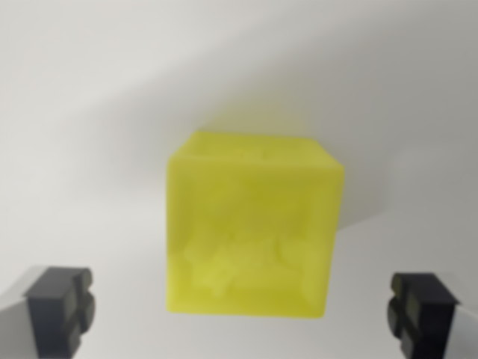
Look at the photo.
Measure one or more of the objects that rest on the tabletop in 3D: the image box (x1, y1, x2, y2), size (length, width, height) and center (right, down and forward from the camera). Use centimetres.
yellow cube: [167, 132, 344, 317], [5.3, 5.3, 5.7], [0.4, 1.2, 14.7] cm

